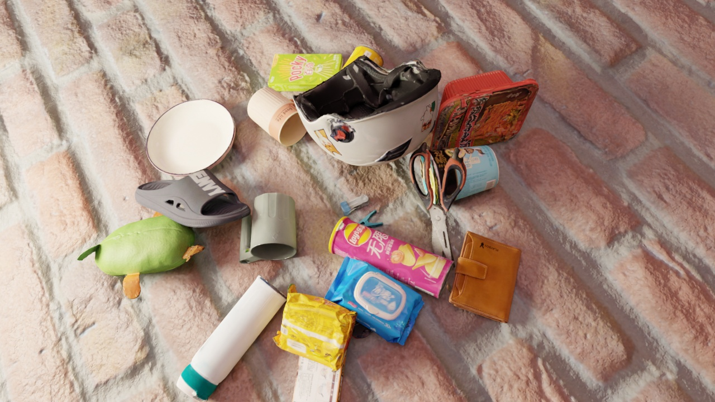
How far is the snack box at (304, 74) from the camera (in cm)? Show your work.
Edge pixels: (270, 69), (340, 69)
Physical size across the view ~ 15.3 cm
Apparent size = 340 - 270 = 70 px
Focal length ~ 510 px
Distance = focal length * physical size / apparent size = 510 * 15.3 / 70 = 111.5 cm
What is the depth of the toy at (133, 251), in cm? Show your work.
Edge pixels: (78, 260), (203, 247)
Physical size across the view ~ 23.5 cm
Apparent size = sqrt((203 - 78)**2 + (260 - 247)**2) = 126 px
Distance = focal length * physical size / apparent size = 510 * 23.5 / 126 = 95.1 cm
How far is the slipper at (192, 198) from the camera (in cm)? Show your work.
Edge pixels: (135, 191), (250, 212)
Physical size across the view ~ 21.9 cm
Apparent size = sqrt((250 - 135)**2 + (212 - 191)**2) = 117 px
Distance = focal length * physical size / apparent size = 510 * 21.9 / 117 = 95.5 cm
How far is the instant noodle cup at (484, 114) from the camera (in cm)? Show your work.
Edge pixels: (431, 147), (537, 83)
Physical size across the view ~ 22.5 cm
Apparent size = sqrt((537 - 431)**2 + (147 - 83)**2) = 124 px
Distance = focal length * physical size / apparent size = 510 * 22.5 / 124 = 92.5 cm
